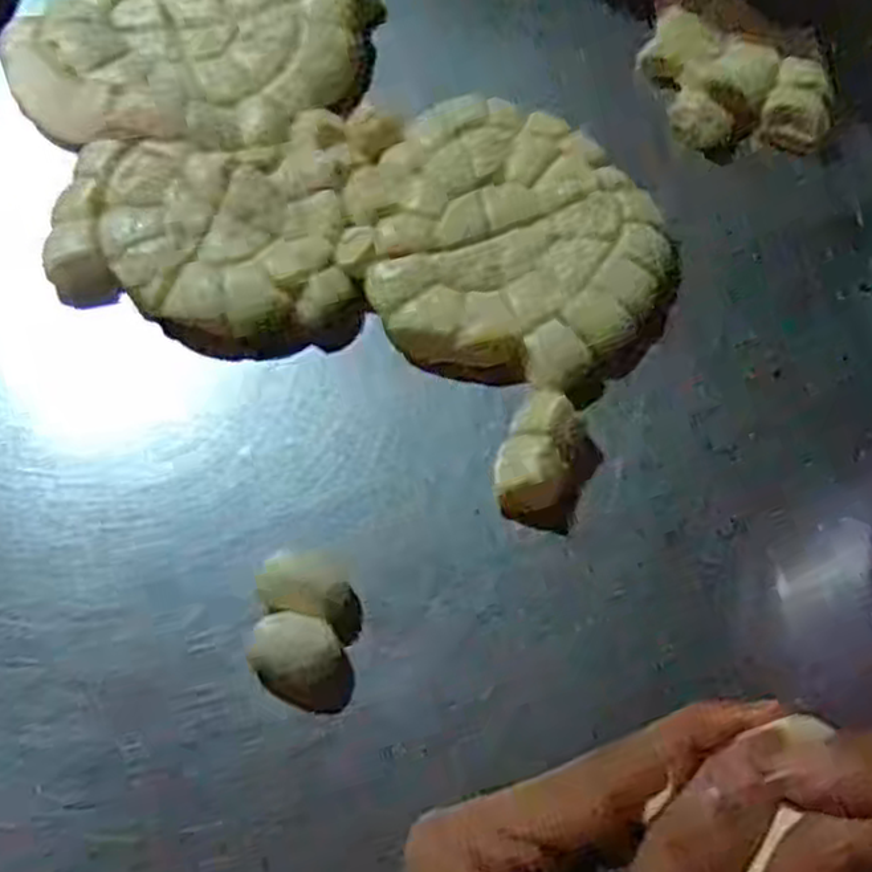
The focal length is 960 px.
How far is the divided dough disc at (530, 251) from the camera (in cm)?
64.3
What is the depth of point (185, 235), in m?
0.612
